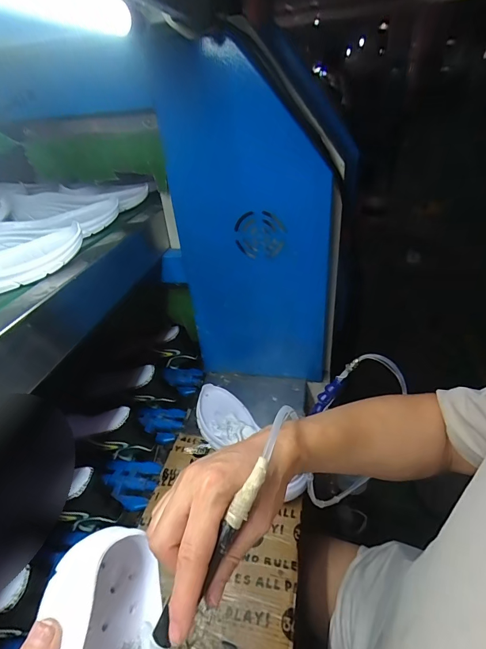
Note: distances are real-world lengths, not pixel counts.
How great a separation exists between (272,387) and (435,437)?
18.60 inches

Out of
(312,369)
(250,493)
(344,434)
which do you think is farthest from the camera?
(312,369)

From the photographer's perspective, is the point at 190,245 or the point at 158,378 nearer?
the point at 190,245

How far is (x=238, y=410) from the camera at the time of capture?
0.719m

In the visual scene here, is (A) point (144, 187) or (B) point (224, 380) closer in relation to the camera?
(A) point (144, 187)

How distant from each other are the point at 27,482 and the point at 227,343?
0.461 meters

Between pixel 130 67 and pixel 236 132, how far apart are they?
182 millimetres

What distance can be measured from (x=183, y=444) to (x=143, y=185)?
54.2 cm

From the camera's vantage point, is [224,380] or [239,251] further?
[224,380]

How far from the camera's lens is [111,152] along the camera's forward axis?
0.705 m

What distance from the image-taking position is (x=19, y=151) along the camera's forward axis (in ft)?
2.279

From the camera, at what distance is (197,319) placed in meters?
0.795

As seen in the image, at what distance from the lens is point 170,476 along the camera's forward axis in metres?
0.627

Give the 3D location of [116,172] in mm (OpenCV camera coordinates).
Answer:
(-257, -309, 715)

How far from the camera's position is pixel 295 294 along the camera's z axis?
74.6cm

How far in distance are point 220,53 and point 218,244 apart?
0.968ft

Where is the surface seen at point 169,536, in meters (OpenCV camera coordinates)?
(-0.053, 0.151, 0.252)

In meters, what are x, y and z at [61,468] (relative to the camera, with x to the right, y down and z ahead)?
(-0.338, 0.269, 0.657)

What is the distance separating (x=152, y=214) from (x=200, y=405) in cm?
39.9

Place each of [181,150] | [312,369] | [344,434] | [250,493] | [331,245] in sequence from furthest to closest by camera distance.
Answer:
[312,369] → [331,245] → [181,150] → [344,434] → [250,493]

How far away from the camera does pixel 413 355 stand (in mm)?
1052

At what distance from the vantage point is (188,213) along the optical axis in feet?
2.181

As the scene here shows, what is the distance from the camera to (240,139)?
0.606 m
